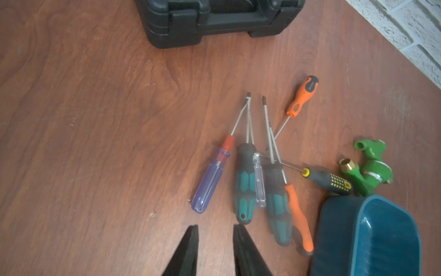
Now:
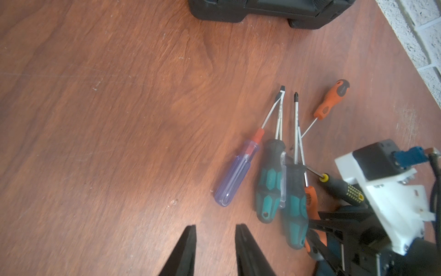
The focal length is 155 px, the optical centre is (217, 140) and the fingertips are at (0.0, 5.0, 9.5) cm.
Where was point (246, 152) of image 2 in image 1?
[217, 159]
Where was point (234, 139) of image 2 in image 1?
[207, 148]
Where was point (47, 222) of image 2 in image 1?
[39, 245]
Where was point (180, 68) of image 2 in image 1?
[147, 94]
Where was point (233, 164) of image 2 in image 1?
[206, 172]
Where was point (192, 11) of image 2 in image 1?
[152, 43]
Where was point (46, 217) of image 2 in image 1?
[37, 240]
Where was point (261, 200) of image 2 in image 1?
[237, 202]
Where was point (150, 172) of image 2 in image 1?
[128, 189]
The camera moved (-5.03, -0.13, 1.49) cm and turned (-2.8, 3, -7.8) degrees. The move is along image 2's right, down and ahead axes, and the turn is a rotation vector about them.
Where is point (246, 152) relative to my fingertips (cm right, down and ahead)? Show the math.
Same point in image 1: (217, 159)
Lens distortion: small
With the camera's turn undone = (217, 159) rotated by (2.8, -3, 7.8) degrees = (207, 151)
Disparity in x = 207 - 246 = -39 px
Pixels from centre = 207 - 217 = -10 px
Depth = (focal length * move right - pixels from centre * move ahead) / disparity = (155 * (-5.03) - (-10) * 1.49) / (-39) = (-779.65 - (-14.9)) / (-39) = -764.75 / (-39) = 19.6 cm
Right of the camera = (x - centre x) * depth / focal length = (246 - 217) * 19.6 / 155 = 3.7 cm
Down from the camera = (y - centre y) * depth / focal length = (152 - 140) * 19.6 / 155 = 1.5 cm
Offset = (right, down, depth) - fingertips = (3.7, 1.5, 19.6) - (0.0, 5.0, 9.5) = (3.7, -3.5, 10.1) cm
Between the fingers? no
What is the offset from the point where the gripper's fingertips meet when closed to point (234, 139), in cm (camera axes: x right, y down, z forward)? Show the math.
Same point in image 1: (207, 148)
Lens distortion: small
With the camera's turn undone = (207, 148) rotated by (2.8, -3, 7.8) degrees = (198, 138)
Disparity in x = 198 - 234 = -36 px
Pixels from centre = 198 - 217 = -19 px
Depth = (focal length * move right - pixels from centre * move ahead) / disparity = (155 * (-5.03) - (-19) * 1.49) / (-36) = (-779.65 - (-28.31)) / (-36) = -751.34 / (-36) = 20.9 cm
Right of the camera = (x - centre x) * depth / focal length = (234 - 217) * 20.9 / 155 = 2.3 cm
Down from the camera = (y - centre y) * depth / focal length = (139 - 140) * 20.9 / 155 = -0.1 cm
Offset = (right, down, depth) - fingertips = (2.3, -0.1, 20.9) - (0.0, 5.0, 9.5) = (2.3, -5.1, 11.4) cm
Between the fingers? no
